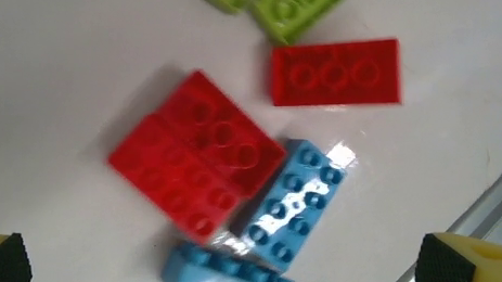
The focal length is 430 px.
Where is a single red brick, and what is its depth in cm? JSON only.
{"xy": [335, 71], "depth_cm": 21.9}
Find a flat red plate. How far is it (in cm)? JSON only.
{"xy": [193, 157], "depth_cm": 20.8}
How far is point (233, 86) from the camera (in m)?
0.238
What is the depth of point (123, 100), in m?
0.220
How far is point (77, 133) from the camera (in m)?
0.213
